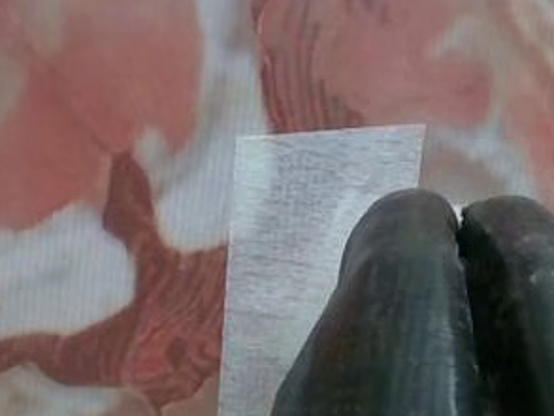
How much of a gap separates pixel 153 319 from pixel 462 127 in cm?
6.7

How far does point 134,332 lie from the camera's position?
14.1cm

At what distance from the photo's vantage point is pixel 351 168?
13.9 centimetres

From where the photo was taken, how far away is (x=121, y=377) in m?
0.14

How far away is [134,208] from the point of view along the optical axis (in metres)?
0.14

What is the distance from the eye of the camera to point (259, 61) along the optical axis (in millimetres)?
137

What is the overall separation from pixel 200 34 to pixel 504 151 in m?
0.06

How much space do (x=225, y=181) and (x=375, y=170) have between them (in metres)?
0.03

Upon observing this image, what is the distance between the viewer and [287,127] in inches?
5.42

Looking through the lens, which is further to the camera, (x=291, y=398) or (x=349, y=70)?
(x=349, y=70)

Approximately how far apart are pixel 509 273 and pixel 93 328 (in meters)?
0.09

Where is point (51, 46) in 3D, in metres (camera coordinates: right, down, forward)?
(-0.038, -0.028, 0.136)

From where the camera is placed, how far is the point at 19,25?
0.14m

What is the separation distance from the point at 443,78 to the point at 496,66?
0.01 metres

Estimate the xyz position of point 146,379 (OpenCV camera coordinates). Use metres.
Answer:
(-0.024, 0.031, 0.142)

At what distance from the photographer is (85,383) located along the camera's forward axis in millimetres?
141

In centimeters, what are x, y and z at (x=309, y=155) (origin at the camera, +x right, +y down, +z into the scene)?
(0.6, -1.0, 13.8)

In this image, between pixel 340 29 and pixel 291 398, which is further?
pixel 340 29

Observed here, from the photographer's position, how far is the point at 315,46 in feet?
0.45

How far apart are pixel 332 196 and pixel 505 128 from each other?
35mm

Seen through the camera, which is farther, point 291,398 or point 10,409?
point 10,409
